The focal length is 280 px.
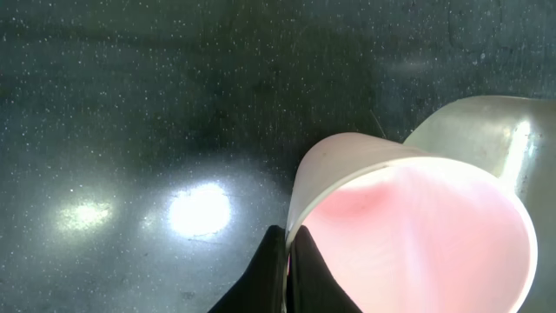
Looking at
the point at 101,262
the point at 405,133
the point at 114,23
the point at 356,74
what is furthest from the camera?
the point at 405,133

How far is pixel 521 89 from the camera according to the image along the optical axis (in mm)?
205

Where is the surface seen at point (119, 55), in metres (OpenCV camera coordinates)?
(-0.063, -0.043, 0.116)

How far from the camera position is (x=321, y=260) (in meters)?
0.07

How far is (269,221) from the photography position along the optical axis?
0.522 feet

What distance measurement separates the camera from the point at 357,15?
0.15m

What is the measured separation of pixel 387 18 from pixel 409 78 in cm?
3.8

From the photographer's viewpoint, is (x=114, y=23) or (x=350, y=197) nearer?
(x=114, y=23)

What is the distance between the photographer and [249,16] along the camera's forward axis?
13.0 cm

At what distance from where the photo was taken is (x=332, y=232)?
154 millimetres

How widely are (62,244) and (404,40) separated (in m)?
0.20

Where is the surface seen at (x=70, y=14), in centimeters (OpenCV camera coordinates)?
(-7.8, -5.5, 10.8)

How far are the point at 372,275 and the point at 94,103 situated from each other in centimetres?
14.7

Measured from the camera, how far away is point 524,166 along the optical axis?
0.22 meters

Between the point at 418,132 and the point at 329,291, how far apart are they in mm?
154

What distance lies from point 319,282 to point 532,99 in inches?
9.79

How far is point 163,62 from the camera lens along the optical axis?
4.83 inches

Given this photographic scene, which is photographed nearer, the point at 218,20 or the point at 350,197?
the point at 218,20

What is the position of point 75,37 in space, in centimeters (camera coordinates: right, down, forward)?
(-7.8, -4.7, 11.0)

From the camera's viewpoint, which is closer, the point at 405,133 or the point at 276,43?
the point at 276,43

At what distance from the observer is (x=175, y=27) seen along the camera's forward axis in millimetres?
121

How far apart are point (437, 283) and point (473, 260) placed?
0.02m

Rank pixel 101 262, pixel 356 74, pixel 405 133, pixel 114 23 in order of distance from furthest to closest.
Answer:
pixel 405 133, pixel 356 74, pixel 101 262, pixel 114 23
